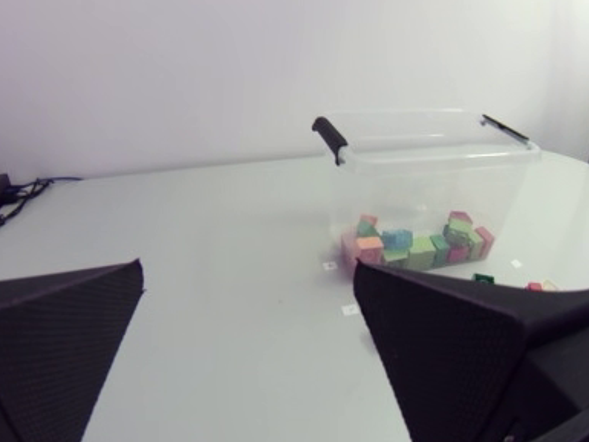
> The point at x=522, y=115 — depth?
Approximately 889 millimetres
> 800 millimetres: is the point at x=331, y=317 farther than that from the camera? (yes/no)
No
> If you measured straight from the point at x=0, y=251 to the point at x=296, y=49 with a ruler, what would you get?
Approximately 713 millimetres
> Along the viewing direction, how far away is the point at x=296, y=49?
Approximately 666 millimetres
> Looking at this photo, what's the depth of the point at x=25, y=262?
Approximately 441 millimetres
